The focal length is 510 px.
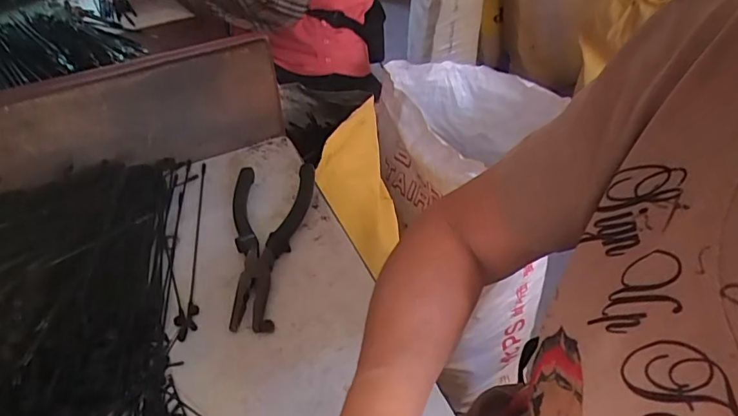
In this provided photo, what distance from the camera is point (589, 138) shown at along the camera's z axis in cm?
26.7

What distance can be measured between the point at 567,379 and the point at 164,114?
431mm

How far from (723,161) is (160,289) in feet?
1.28

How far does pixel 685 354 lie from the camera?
20.5 centimetres

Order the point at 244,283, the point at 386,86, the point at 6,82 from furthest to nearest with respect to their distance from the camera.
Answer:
the point at 386,86
the point at 6,82
the point at 244,283

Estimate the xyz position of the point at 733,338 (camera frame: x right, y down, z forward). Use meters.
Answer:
(0.133, 0.047, 0.184)

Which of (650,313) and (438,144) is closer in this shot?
(650,313)

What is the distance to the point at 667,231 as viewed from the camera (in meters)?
0.22

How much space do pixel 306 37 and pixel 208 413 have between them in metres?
0.70

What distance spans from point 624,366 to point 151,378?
302 millimetres

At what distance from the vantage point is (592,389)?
0.24 meters

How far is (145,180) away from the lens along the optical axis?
1.608 ft

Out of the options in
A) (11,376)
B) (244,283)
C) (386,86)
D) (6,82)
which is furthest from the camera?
(386,86)

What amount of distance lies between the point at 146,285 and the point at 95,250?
0.05 m

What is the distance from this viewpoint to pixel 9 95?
43.8 cm

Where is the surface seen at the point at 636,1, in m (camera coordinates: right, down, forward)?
(0.676, -0.521, 1.278)

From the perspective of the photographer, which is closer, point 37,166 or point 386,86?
point 37,166

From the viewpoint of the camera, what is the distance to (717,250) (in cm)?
19.5

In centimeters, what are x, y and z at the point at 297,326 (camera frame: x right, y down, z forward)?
(-5.5, 9.1, 38.9)

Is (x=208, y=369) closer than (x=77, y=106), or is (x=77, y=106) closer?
(x=208, y=369)

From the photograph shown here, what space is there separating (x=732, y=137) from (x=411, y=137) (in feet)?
2.08

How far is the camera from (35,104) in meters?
0.44

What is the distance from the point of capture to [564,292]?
270 mm
